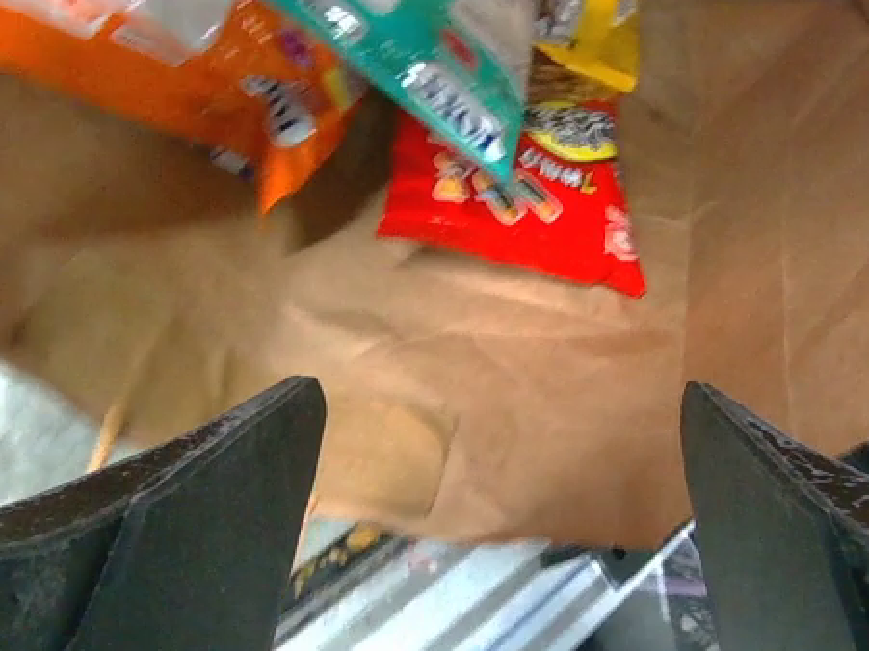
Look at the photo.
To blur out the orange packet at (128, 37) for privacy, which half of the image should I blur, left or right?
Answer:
Left.
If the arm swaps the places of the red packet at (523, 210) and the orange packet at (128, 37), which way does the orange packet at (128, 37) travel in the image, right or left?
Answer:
Right.
